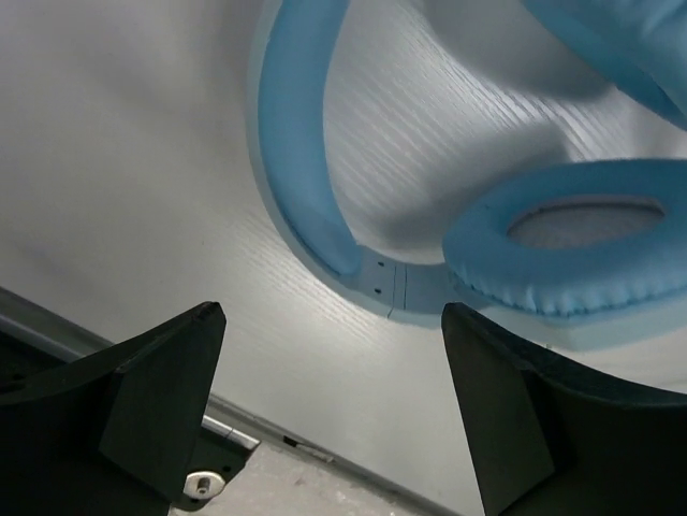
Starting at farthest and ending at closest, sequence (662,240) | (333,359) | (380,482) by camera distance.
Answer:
(380,482), (333,359), (662,240)

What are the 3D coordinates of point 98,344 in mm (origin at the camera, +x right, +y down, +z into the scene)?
(-144, 47, 242)

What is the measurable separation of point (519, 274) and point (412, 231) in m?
0.082

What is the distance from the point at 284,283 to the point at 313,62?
122mm

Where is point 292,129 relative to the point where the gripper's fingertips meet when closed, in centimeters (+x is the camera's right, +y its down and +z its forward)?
(-1.5, -6.9, 1.6)

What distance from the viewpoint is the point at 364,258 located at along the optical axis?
21.5 centimetres

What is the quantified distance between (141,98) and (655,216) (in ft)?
0.732

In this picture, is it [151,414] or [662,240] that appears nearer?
[151,414]

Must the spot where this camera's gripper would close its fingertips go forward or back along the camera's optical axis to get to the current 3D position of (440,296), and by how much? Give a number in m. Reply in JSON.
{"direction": "forward", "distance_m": 0.053}

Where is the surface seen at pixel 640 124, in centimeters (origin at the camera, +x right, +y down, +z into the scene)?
(15.7, -7.5, 22.2)

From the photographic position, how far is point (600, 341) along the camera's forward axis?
0.161 metres

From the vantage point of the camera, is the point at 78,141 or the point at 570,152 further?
the point at 570,152

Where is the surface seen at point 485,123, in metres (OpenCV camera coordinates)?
(0.071, -0.071, 0.212)

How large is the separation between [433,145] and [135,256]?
0.544ft

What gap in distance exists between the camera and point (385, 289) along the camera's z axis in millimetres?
204

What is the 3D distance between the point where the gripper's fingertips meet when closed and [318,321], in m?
0.107

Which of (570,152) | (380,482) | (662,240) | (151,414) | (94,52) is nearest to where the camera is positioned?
(151,414)

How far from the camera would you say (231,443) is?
0.959 feet

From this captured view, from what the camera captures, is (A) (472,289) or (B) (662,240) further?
(A) (472,289)

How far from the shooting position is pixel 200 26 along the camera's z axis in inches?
7.04

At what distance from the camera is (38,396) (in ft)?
0.224

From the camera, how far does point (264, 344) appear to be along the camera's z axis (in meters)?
0.257

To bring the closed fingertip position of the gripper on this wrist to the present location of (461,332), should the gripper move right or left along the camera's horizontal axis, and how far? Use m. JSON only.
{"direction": "right", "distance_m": 0.041}

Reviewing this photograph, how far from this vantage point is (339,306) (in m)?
0.251

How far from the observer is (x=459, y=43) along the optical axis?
194mm

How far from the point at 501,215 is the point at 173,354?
15.4 centimetres

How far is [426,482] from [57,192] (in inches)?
12.70
